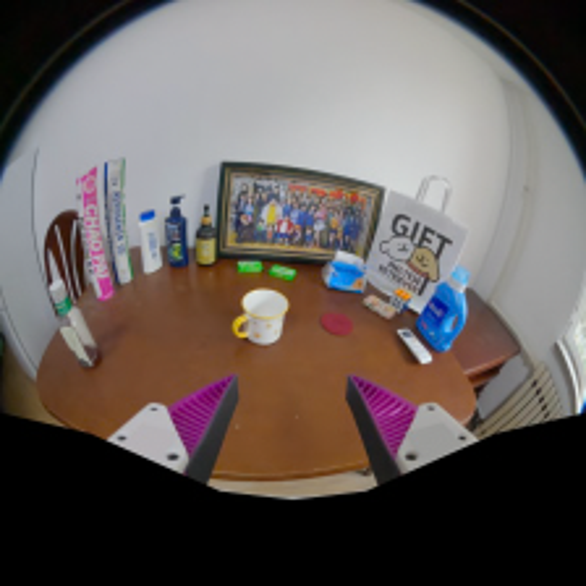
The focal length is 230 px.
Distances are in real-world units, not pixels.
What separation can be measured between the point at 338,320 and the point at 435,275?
0.346 metres

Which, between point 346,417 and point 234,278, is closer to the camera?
point 346,417

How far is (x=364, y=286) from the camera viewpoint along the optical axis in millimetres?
732

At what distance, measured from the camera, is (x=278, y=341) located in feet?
1.693

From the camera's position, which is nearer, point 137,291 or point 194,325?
point 194,325

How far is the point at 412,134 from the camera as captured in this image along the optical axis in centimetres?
68.5

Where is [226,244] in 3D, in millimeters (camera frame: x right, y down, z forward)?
(-242, -167, 775)

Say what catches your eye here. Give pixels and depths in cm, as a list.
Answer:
- blue jug-like container (446, 315): 52.5 cm
- white GIFT bag (417, 249): 64.2 cm
- pink coaster (336, 328): 57.8 cm
- round wooden table (184, 367): 40.4 cm
- cream mug (260, 317): 44.5 cm

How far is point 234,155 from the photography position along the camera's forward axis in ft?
2.194

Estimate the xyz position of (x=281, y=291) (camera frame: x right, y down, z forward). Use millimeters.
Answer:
(-40, 0, 682)

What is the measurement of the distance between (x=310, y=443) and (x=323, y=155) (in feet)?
2.793

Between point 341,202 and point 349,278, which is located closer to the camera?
point 349,278

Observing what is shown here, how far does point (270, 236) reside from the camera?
0.793m

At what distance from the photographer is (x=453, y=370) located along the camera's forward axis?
0.499 meters

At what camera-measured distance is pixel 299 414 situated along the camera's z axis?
371mm

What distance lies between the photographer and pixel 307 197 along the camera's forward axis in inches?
29.75

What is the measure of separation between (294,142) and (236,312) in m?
0.603
